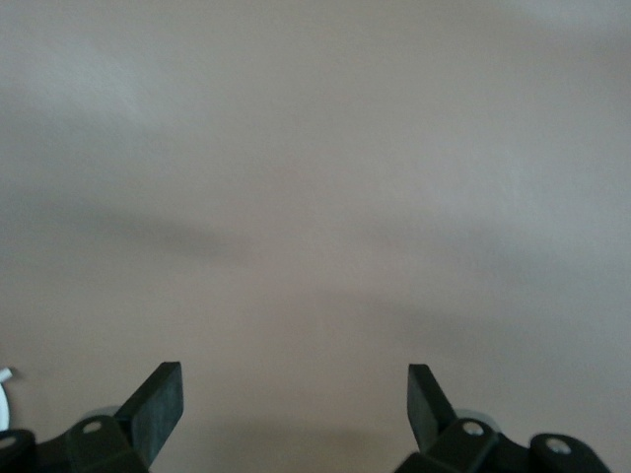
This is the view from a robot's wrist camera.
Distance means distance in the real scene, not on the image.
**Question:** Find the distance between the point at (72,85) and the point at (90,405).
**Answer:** Estimated: 31.3 cm.

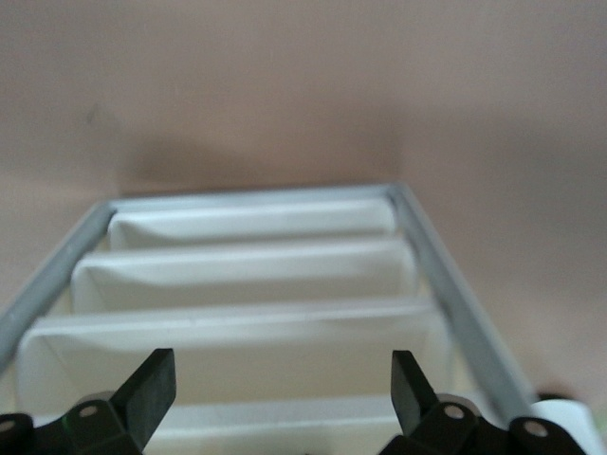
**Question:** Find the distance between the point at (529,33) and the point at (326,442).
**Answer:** Estimated: 31.5 cm.

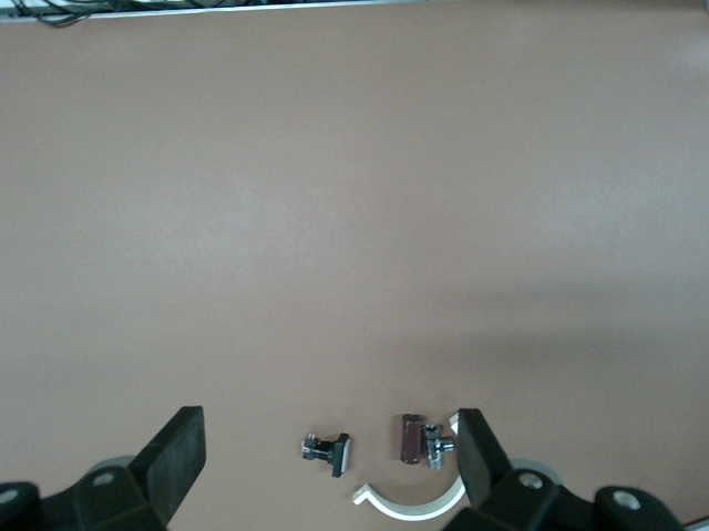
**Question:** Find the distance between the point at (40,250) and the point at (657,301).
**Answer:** Estimated: 87.9 cm.

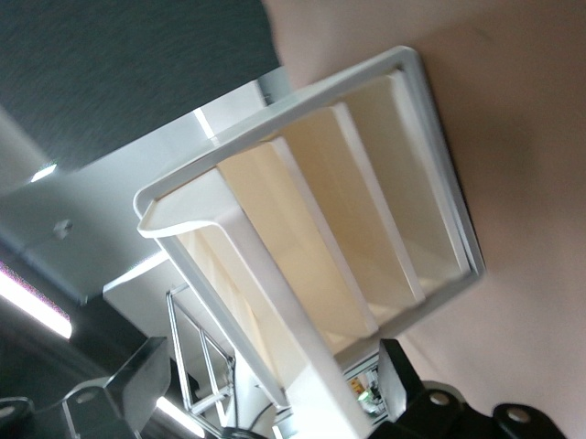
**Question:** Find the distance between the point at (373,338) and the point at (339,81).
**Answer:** Estimated: 28.3 cm.

